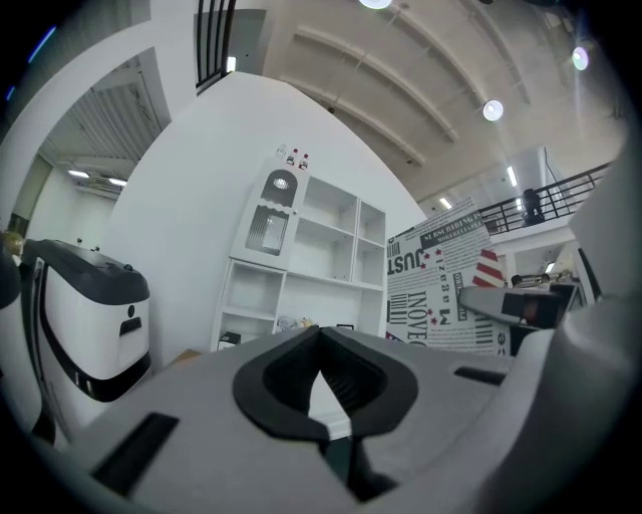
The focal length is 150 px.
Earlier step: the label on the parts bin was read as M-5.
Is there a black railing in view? Yes, a black railing is visible.
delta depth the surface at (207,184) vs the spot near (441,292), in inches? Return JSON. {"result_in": 27.5}
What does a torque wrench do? It tightens a fastener to a set torque.
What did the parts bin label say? It said M-5.
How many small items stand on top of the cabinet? There are three small items on top of the cabinet.
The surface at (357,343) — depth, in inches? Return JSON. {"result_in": 3.1}
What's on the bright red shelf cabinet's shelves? The cabinet is white, not red; a few small items sit on its lower shelves.
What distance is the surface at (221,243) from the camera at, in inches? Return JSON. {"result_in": 33.5}
